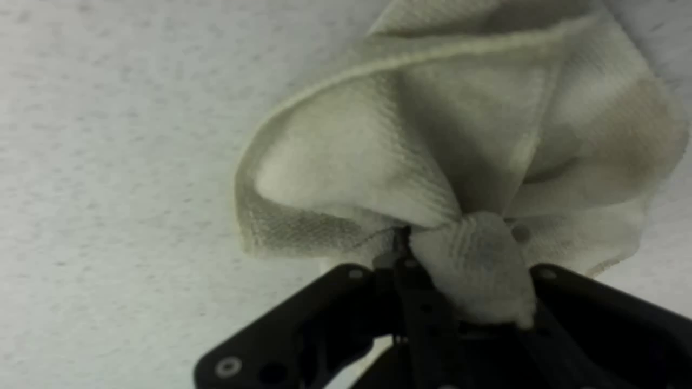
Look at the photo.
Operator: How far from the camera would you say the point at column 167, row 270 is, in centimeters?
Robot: 17.9 cm
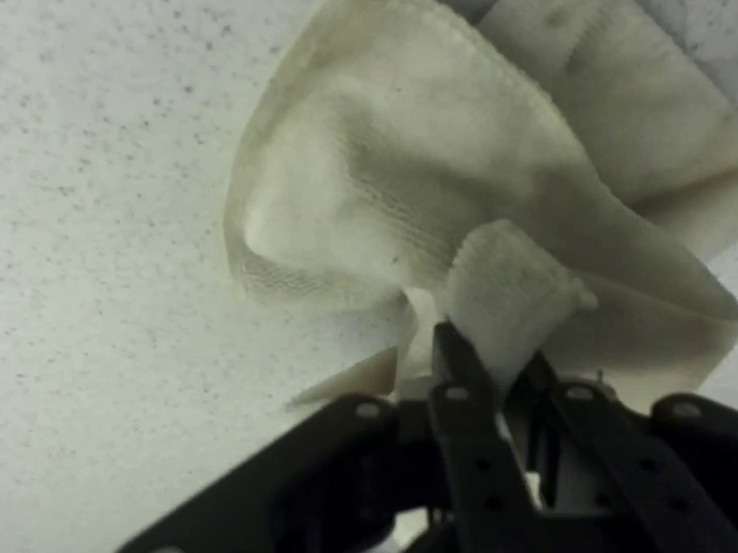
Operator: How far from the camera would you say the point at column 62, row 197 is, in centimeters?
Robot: 20.1 cm
